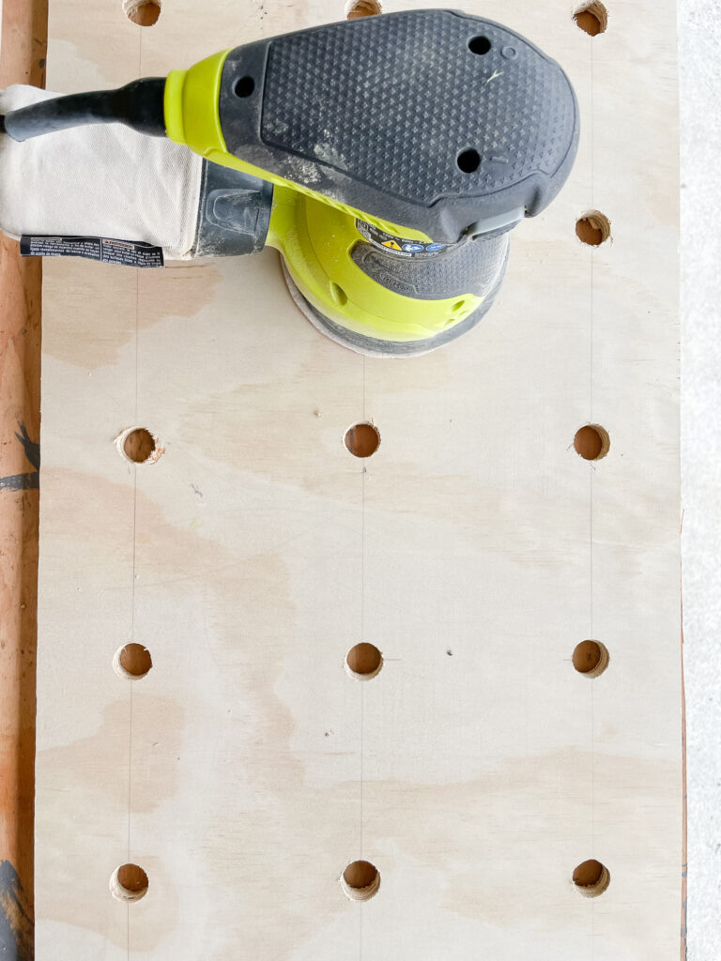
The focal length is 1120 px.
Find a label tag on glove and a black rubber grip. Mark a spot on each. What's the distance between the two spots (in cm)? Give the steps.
Label tag on glove: at (93, 250), depth ≈ 57.2 cm
Black rubber grip: at (407, 116), depth ≈ 45.9 cm
Difference in the image plane ≈ 16.0 cm
Depth difference = 57.2 - 45.9 = 11.3 cm
Distance = sqrt(difference in the image plane^2 + depth difference^2) = sqrt(16.0^2 + 11.3^2) = 19.6 cm
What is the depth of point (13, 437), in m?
0.64
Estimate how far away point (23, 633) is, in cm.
64.2
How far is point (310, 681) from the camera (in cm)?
63.1
